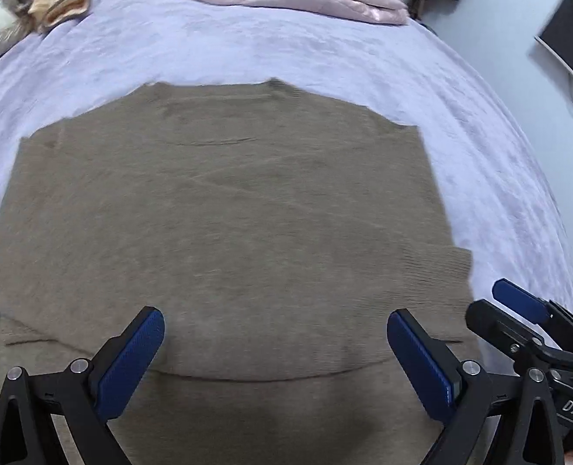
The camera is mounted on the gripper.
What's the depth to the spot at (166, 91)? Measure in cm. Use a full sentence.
The depth of the spot at (166, 91) is 22.8 cm.
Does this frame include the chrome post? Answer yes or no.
no
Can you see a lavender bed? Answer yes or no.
yes
